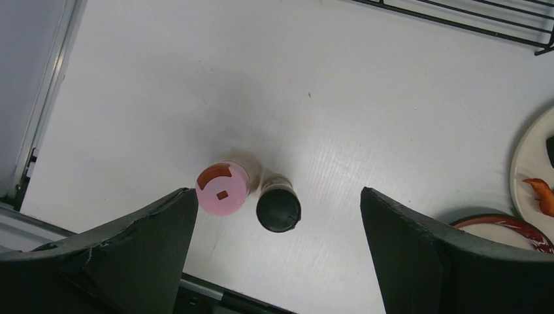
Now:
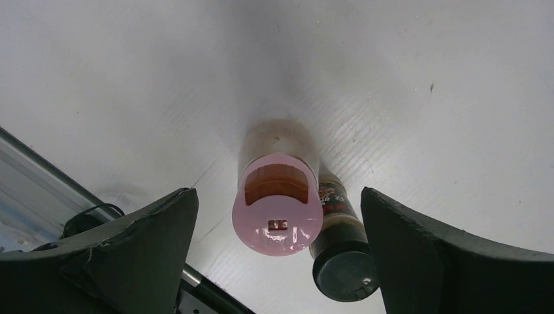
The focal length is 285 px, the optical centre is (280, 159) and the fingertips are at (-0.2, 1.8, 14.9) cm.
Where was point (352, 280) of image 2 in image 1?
[281, 214]
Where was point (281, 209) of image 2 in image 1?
[220, 184]
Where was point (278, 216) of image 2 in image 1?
[220, 190]
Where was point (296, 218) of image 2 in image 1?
[230, 187]
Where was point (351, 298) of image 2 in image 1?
[286, 225]
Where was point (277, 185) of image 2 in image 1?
[214, 172]
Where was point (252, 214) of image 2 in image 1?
[207, 194]
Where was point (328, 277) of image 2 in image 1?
[266, 217]
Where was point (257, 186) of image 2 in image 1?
[203, 177]
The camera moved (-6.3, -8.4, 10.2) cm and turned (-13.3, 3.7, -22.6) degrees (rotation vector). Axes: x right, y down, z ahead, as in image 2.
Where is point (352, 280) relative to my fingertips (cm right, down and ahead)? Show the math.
In image 1: (281, 214)
Lens distortion: small
Corrected for the turn = (281, 214) rotated by (13.3, -3.7, 22.6) degrees = (255, 142)
Parallax in y = 142 − 280 = -138 px
Pixels from centre = 142 − 159 = -17 px
Depth = (focal length × move down − pixels from centre × move ahead) / parallax = (285 × (-8.4) − (-17) × 10.2) / (-138) = (-2394 − (-173.4)) / (-138) = -2220.6 / (-138) = 16.1 cm
Right of the camera = (x − centre x) × depth / focal length = (352 − 280) × 16.1 / 285 = 4.1 cm
Down from the camera = (y − centre y) × depth / focal length = (280 − 159) × 16.1 / 285 = 6.8 cm
From the fingertips = (right, down, depth) − fingertips = (4.1, 6.8, 16.1) − (-0.2, 1.8, 14.9) = (4.3, 5.0, 1.2) cm
If I closed now, would that point be between the fingertips? no
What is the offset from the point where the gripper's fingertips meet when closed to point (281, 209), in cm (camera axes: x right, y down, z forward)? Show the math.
In image 1: (220, 184)
Lens distortion: small
Corrected for the turn = (220, 184) rotated by (13.3, -3.7, 22.6) degrees = (208, 89)
Parallax in y = 89 − 209 = -120 px
Pixels from centre = 89 − 159 = -70 px
Depth = (focal length × move down − pixels from centre × move ahead) / parallax = (285 × (-8.4) − (-70) × 10.2) / (-120) = (-2394 − (-714)) / (-120) = -1680 / (-120) = 14.0 cm
Right of the camera = (x − centre x) × depth / focal length = (281 − 280) × 14.0 / 285 = 0.0 cm
Down from the camera = (y − centre y) × depth / focal length = (209 − 159) × 14.0 / 285 = 2.5 cm
From the fingertips = (right, down, depth) − fingertips = (0.0, 2.5, 14.0) − (-0.2, 1.8, 14.9) = (0.2, 0.7, -0.9) cm
If I closed now, would that point be between the fingertips? yes
